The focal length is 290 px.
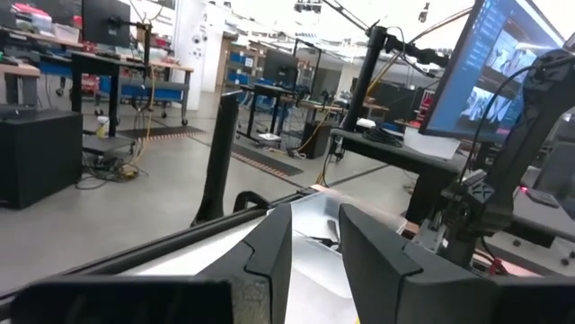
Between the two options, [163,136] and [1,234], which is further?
[163,136]

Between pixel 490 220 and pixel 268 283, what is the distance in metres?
0.59

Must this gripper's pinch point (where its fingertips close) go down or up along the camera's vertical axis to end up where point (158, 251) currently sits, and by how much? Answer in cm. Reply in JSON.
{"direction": "down", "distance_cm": 10.9}

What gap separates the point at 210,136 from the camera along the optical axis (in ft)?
14.76

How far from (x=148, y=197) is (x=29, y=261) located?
92.5 cm

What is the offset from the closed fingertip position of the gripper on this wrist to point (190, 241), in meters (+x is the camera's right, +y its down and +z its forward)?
(-0.172, 0.105, 0.361)

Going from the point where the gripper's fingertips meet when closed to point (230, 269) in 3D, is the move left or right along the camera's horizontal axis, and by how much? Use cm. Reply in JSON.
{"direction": "left", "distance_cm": 2.2}

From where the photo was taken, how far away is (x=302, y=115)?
5678 millimetres

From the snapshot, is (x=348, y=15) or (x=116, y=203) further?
(x=348, y=15)

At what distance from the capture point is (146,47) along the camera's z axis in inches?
114.32

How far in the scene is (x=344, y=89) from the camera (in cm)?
568.4

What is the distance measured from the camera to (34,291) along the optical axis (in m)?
0.04

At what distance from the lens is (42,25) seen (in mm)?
4037

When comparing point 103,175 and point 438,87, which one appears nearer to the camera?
point 438,87

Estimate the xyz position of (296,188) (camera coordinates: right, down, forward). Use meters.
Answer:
(0.066, 0.266, 3.261)

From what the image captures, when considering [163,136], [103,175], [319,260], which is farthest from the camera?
[163,136]

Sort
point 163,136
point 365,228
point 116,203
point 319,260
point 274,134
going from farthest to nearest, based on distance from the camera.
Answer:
point 274,134
point 163,136
point 116,203
point 319,260
point 365,228

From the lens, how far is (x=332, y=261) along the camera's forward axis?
19.91 inches

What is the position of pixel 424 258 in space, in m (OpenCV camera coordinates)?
(0.030, 0.021, 0.065)

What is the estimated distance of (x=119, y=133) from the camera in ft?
11.11

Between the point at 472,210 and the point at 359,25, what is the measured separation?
544.9cm

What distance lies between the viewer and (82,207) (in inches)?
78.53

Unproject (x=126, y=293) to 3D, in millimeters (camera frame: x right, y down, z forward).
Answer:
(-20, 16, 35)

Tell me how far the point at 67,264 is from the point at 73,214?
20.87 inches

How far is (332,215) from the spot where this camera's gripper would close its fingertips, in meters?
0.59

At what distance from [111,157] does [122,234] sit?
1.34 metres

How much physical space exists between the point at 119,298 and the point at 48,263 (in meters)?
1.94
